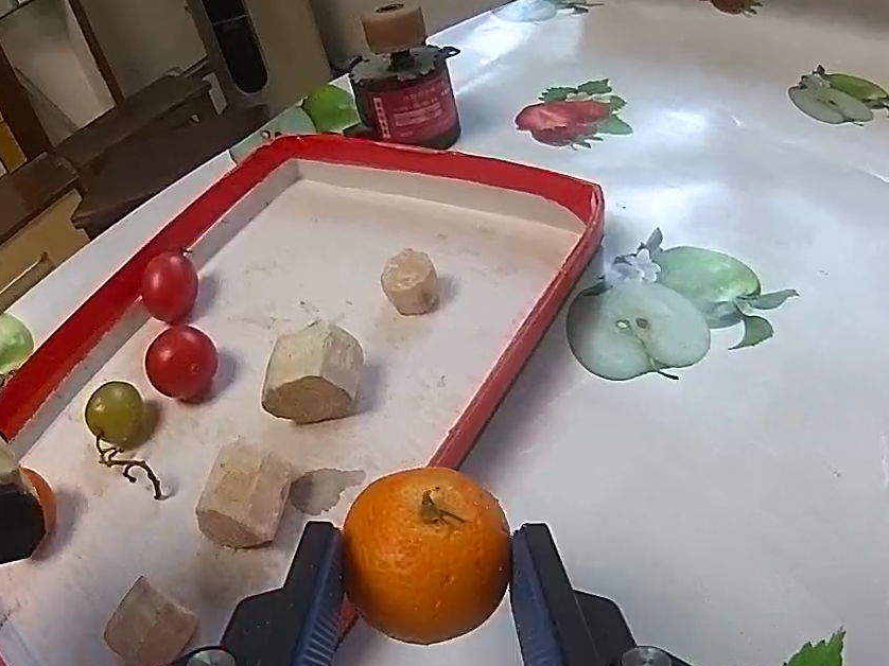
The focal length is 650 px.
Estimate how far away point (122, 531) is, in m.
0.237
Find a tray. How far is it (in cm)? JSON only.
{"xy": [290, 239], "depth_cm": 33.9}
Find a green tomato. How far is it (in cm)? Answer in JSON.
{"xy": [114, 412], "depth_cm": 25.5}
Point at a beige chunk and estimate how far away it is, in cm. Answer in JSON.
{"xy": [313, 368], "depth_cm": 23.1}
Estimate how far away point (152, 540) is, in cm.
23.2
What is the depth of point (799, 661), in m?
0.157
